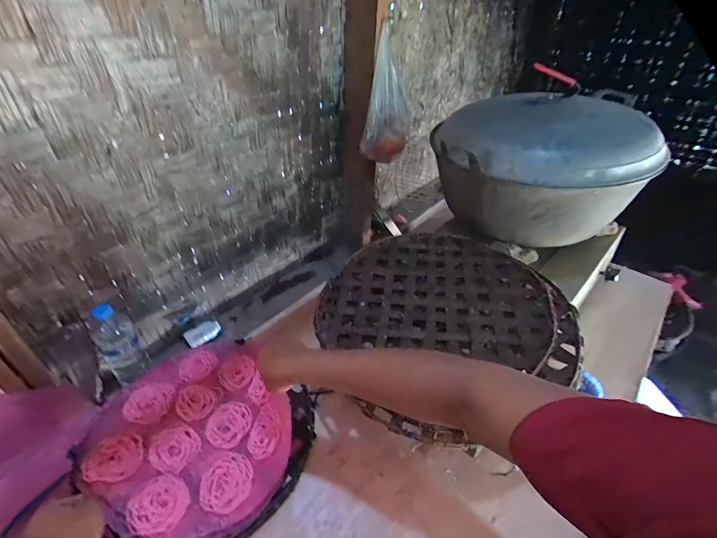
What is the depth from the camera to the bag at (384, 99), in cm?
89.7
